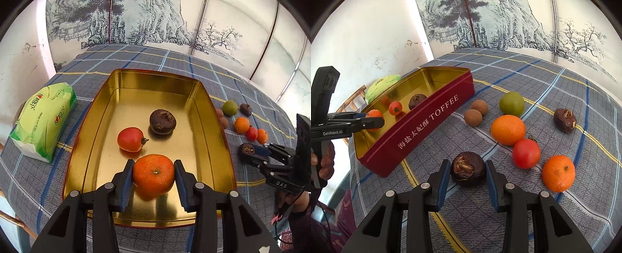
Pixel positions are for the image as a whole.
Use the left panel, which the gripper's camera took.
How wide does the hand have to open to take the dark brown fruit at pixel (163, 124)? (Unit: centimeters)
Somewhere near 4.0 centimetres.
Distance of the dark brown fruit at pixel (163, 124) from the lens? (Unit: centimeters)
It's roughly 16.9 centimetres from the lens.
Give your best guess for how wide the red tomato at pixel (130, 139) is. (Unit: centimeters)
3.4 centimetres
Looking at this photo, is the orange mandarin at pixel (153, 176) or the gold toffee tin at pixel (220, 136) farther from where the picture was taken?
It would be the gold toffee tin.
